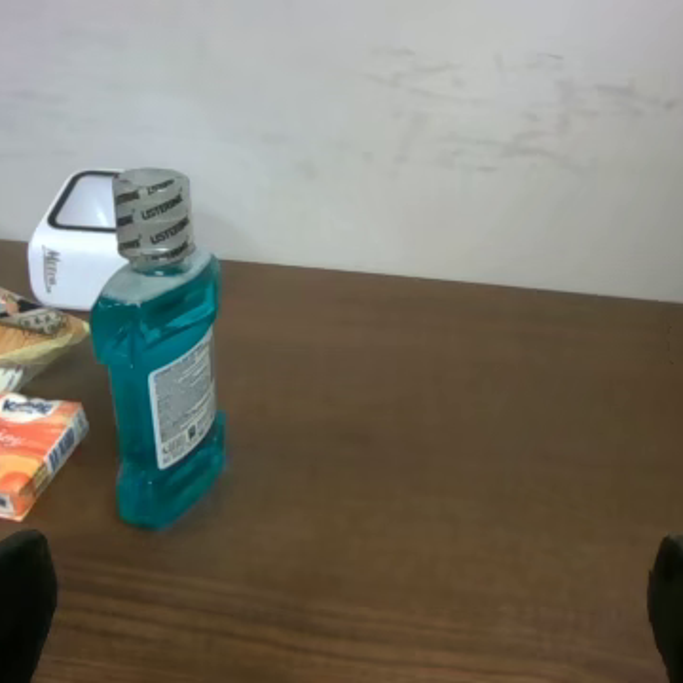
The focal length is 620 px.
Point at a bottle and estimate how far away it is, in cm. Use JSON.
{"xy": [158, 302], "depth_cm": 26.3}
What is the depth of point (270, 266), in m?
0.629
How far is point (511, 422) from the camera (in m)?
0.423
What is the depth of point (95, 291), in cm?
51.0
